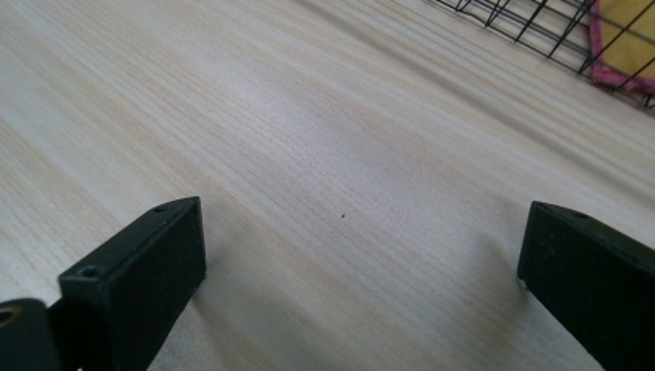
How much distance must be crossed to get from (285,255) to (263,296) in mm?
13

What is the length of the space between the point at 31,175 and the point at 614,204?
191 millimetres

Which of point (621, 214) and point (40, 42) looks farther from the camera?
point (40, 42)

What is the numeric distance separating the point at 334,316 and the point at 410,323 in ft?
0.070

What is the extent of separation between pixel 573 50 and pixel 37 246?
20.5 centimetres

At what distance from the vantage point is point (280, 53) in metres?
0.132

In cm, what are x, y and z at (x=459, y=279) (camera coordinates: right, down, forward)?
(3.9, 2.8, 9.9)

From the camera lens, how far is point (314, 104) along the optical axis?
0.123 metres

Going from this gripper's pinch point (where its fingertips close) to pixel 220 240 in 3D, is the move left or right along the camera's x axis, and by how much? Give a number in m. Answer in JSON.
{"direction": "left", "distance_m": 0.041}

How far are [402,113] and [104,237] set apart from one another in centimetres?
10.6

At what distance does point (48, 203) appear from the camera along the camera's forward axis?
0.347 ft

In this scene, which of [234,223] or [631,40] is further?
[631,40]

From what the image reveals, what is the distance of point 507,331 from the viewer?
0.093 metres

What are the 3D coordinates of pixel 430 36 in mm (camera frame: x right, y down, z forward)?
(42, -61, 138)

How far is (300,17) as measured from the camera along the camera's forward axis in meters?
0.140

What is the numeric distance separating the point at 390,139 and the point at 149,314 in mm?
88

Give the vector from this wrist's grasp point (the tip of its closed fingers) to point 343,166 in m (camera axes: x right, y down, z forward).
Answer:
(-0.003, -0.013, 0.001)

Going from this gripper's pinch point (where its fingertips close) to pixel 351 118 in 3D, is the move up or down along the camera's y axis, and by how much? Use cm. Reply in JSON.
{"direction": "up", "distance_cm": 3.1}

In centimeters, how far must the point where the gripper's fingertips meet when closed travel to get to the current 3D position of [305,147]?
2.6

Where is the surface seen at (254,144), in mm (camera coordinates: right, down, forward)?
(-25, -14, 116)

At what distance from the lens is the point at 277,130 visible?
0.118 metres

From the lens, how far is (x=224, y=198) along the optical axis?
0.108 metres

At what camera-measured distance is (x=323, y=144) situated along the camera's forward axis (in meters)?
0.116

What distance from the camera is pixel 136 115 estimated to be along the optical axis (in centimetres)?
11.9

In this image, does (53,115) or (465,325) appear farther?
(53,115)
